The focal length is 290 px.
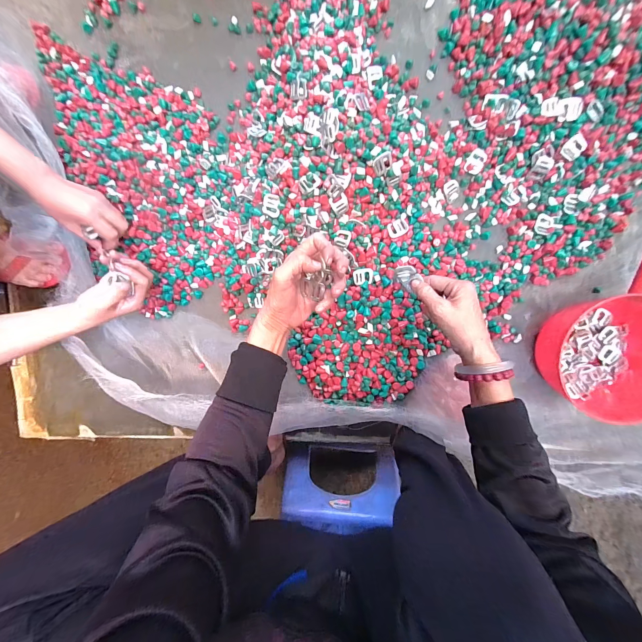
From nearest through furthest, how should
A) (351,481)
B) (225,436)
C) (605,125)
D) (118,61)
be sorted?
(225,436) → (605,125) → (118,61) → (351,481)

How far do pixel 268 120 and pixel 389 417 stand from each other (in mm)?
529

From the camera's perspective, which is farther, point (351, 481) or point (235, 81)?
point (351, 481)

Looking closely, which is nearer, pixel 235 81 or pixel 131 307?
pixel 131 307

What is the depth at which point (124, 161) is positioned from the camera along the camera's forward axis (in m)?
0.482

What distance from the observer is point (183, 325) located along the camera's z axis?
55.0cm

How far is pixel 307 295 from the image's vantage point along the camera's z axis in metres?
0.364

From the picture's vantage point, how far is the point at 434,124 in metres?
0.470

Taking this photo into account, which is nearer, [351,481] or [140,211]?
[140,211]

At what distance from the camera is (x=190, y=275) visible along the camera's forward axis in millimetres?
527

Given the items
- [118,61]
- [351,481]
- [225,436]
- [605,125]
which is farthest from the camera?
[351,481]

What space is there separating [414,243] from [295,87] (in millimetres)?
311

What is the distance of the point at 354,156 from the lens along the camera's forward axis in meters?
0.436

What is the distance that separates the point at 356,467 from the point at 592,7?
0.904 metres

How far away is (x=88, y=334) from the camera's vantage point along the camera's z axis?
1.732ft

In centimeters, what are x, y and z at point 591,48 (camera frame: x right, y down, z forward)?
(37.2, -37.5, 39.5)

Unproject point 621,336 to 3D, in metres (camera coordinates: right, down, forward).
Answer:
(0.494, 0.025, 0.472)

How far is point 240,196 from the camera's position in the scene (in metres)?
0.489

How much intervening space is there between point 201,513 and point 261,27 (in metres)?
0.694

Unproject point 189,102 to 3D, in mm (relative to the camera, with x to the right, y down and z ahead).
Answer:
(-229, -382, 500)

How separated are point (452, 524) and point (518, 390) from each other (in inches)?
13.93

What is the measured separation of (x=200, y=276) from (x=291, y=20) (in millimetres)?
438

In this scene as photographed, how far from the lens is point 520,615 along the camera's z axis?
16.2 cm
